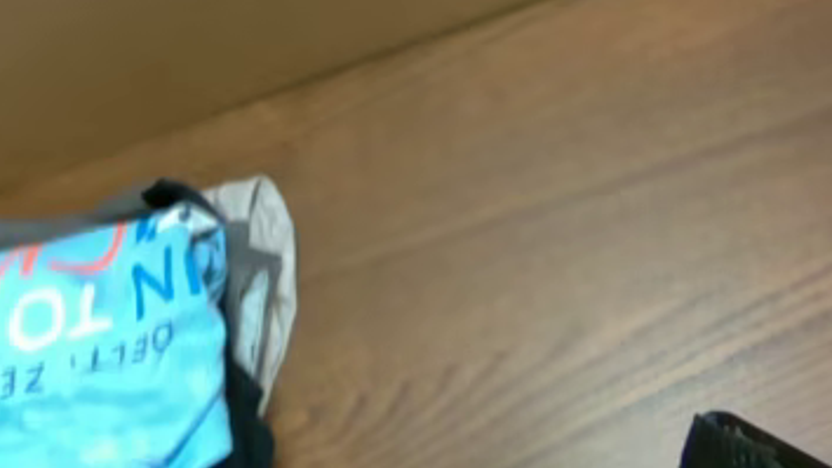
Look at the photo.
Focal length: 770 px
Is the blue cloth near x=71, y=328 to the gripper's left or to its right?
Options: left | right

left

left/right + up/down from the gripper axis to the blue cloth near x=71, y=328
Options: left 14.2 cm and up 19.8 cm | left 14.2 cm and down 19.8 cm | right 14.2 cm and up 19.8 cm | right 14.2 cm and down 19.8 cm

left 14.2 cm and down 19.8 cm

